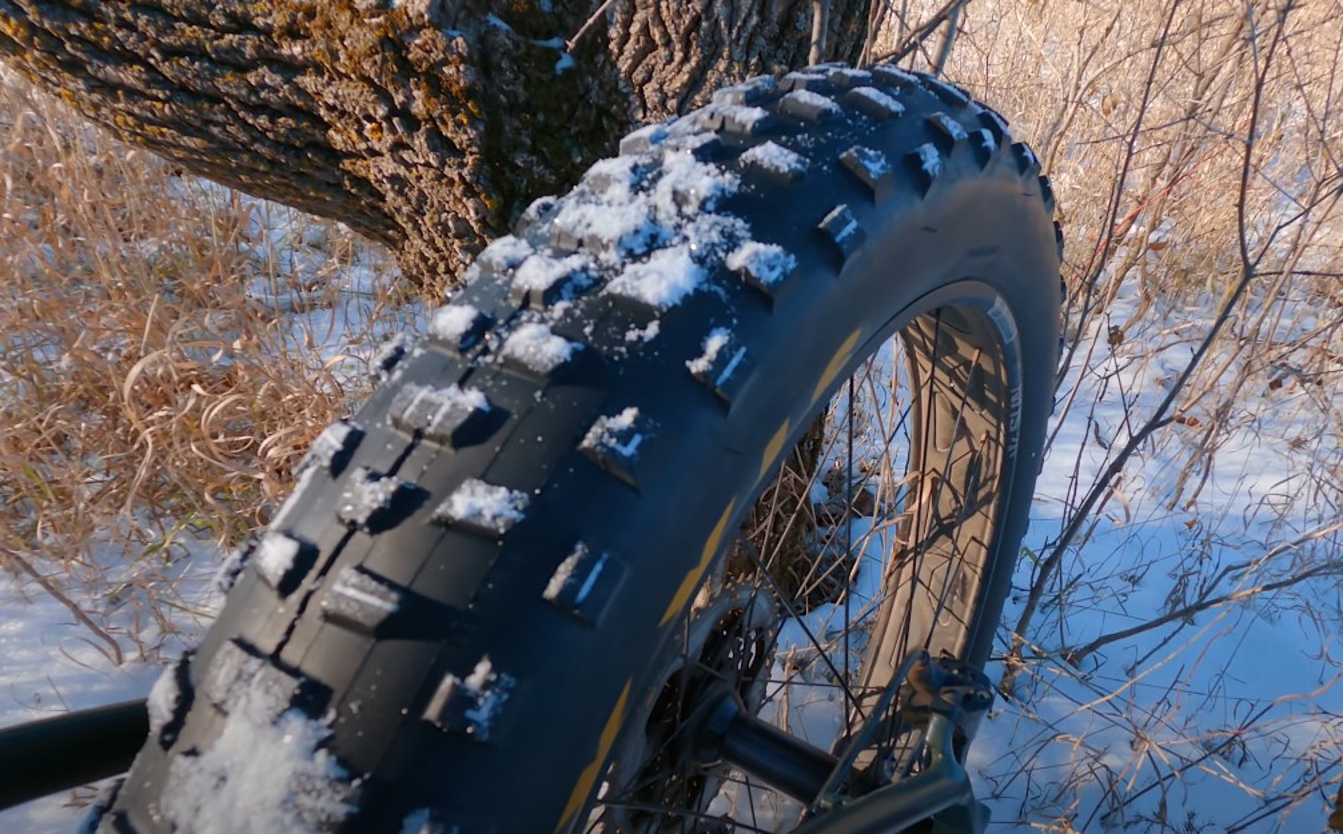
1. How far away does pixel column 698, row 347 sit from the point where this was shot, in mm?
250 mm
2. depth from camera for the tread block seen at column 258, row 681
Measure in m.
0.230 m
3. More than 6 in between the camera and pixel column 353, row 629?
Yes
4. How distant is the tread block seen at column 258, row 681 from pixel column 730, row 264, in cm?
15.7 cm
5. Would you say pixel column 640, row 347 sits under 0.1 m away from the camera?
No
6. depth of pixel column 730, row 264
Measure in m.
0.262 m
